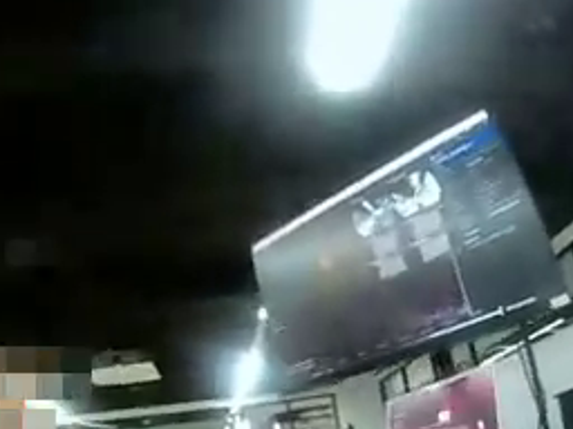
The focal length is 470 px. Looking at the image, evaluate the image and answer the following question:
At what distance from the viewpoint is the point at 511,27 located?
2037 mm

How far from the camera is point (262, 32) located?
2.02m

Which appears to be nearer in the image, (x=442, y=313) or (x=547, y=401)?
(x=442, y=313)

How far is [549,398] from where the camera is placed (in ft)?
12.12

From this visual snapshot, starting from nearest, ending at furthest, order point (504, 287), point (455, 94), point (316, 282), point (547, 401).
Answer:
point (504, 287) → point (316, 282) → point (455, 94) → point (547, 401)

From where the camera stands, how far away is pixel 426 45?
215.7 cm

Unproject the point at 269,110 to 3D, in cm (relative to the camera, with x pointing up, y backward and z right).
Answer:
(54.5, -242.8, -7.4)

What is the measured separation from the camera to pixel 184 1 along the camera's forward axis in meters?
1.82

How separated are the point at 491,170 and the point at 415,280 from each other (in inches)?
9.10

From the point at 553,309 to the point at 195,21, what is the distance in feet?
5.87

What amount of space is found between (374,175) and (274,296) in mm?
338

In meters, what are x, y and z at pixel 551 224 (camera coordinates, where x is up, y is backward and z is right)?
(0.061, -3.631, 2.264)

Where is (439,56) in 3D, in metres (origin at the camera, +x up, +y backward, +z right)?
(0.824, -2.211, 0.767)

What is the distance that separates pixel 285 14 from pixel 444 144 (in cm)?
138.6

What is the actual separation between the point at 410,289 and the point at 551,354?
3.92m

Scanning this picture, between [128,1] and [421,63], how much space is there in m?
1.38

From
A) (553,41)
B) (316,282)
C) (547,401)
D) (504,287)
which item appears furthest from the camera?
(547,401)

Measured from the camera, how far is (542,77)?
229.6 centimetres

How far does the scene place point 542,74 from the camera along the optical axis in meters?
2.28

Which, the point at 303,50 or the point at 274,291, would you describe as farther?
the point at 303,50

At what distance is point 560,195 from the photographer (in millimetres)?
3279

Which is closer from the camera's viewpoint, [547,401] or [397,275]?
[397,275]

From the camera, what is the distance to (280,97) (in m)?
2.36
